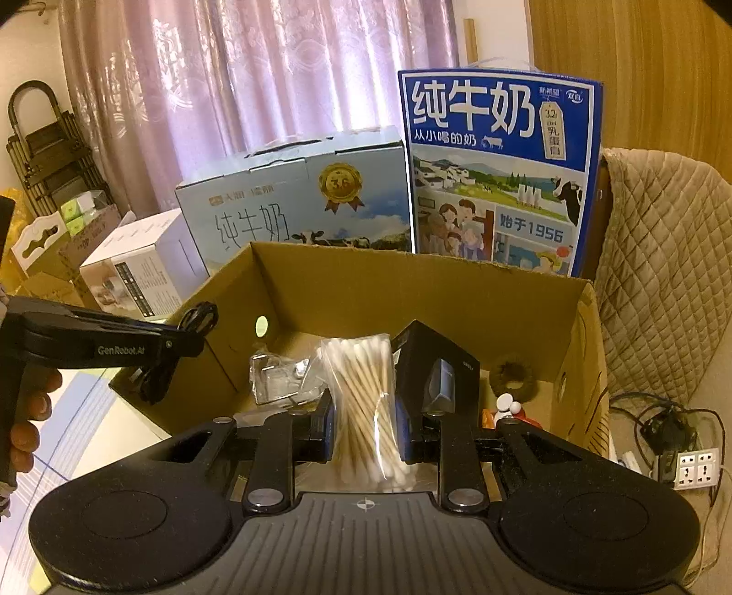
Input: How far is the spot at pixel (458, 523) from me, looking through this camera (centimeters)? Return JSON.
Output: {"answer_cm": 5.0}
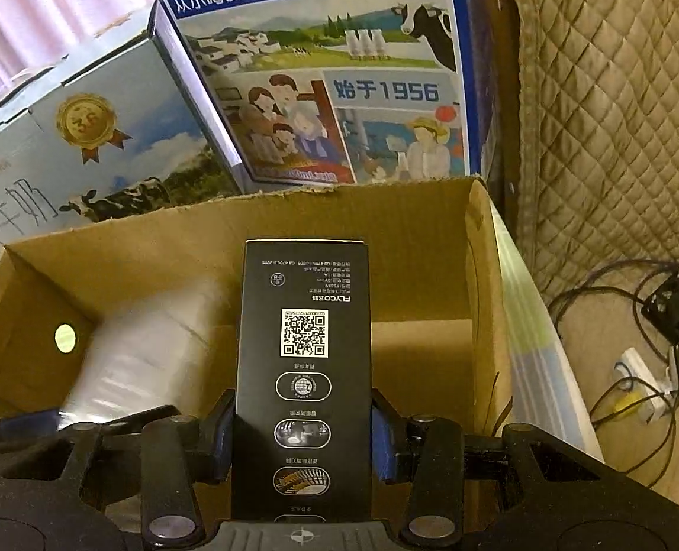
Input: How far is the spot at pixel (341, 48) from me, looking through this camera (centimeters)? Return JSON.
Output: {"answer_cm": 27.0}
